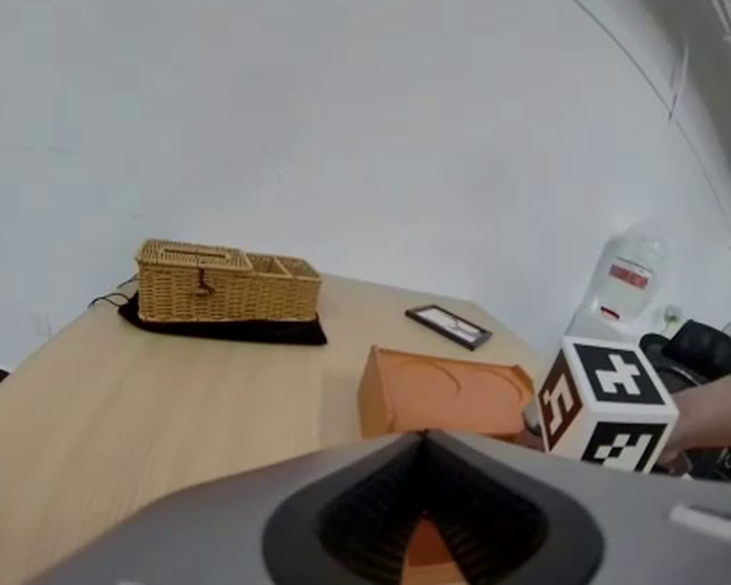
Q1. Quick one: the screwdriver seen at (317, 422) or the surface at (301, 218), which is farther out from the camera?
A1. I can't find the screwdriver in this picture.

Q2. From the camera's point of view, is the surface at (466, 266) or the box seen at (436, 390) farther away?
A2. the surface at (466, 266)

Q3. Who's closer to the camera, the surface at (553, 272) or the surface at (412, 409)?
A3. the surface at (412, 409)

